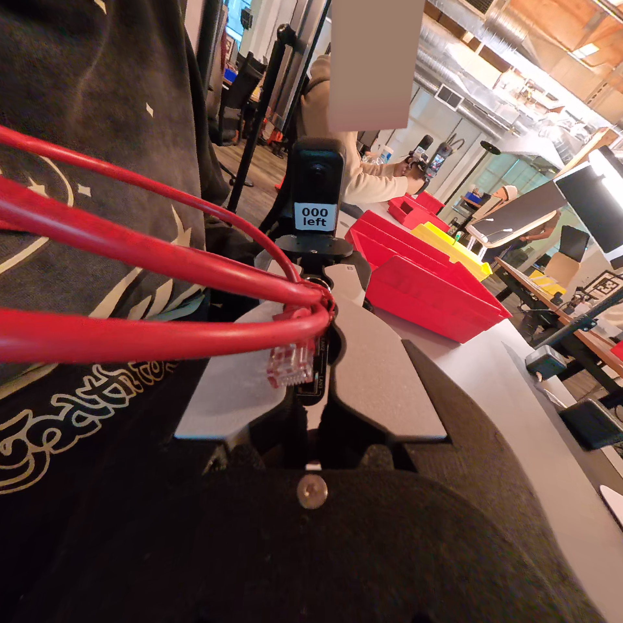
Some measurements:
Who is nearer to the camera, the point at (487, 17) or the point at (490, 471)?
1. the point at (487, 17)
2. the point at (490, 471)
2
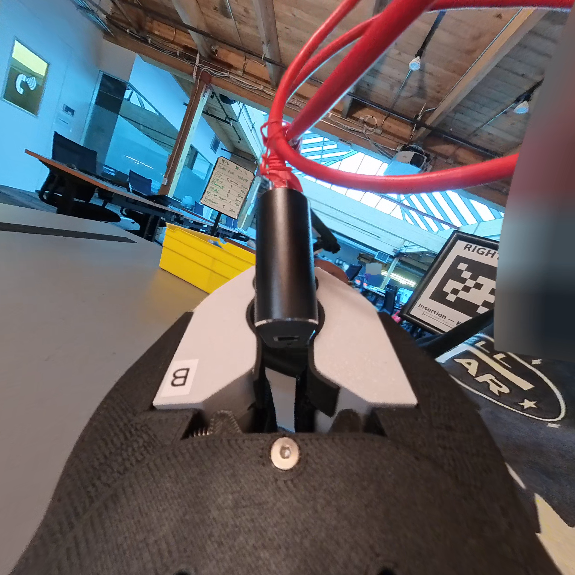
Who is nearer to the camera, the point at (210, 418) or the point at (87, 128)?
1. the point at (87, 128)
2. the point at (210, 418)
2
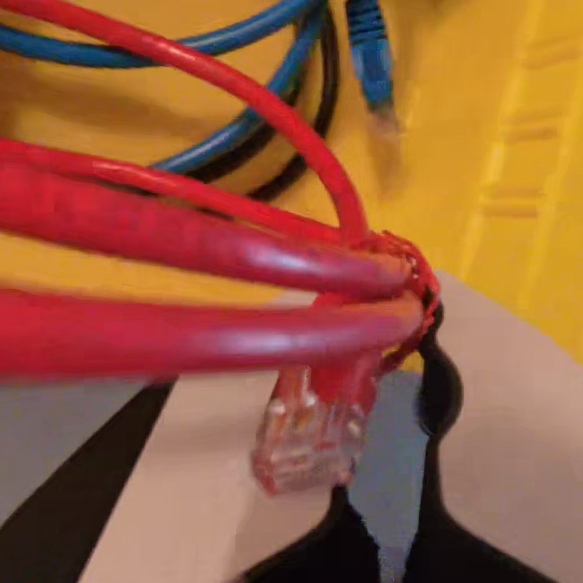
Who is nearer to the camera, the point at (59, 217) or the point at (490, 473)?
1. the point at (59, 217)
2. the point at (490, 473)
1
